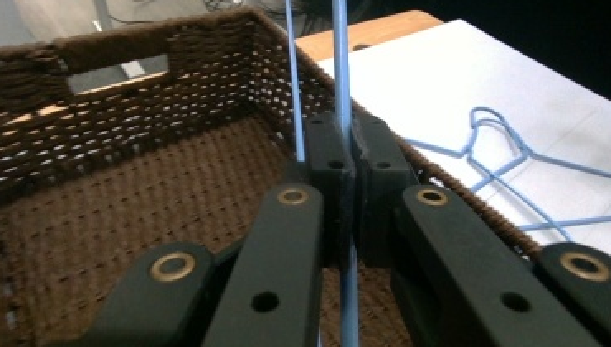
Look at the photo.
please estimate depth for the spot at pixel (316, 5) 81.1 inches.
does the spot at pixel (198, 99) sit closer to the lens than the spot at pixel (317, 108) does No.
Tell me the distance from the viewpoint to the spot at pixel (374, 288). 11.4 inches.
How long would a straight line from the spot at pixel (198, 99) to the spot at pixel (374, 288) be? 9.9 inches.
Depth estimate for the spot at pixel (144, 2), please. 76.3 inches.
